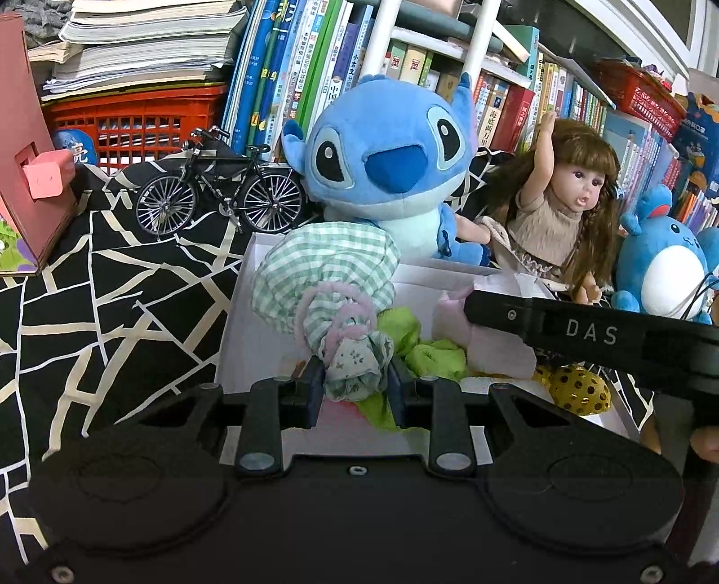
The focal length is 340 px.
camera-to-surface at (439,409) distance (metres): 0.080
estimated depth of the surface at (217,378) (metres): 0.149
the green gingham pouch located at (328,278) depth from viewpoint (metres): 0.164
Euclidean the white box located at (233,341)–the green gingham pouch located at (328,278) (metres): 0.074
